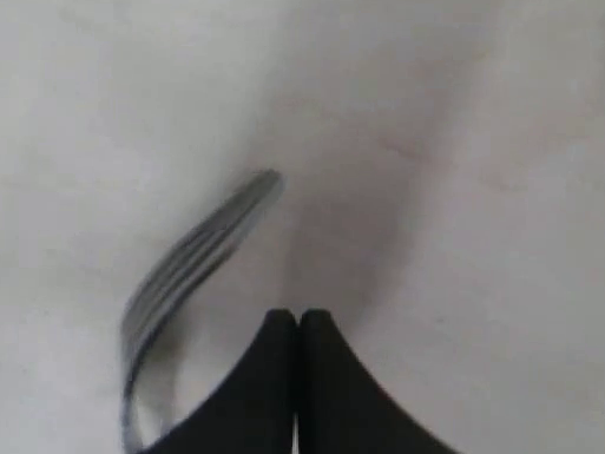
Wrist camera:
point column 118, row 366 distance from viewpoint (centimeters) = 12.9
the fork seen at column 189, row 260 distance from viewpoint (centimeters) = 12.5
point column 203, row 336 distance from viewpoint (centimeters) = 12.9
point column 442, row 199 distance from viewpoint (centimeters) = 12.9
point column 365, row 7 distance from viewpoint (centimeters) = 11.9
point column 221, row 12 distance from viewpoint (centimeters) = 11.5
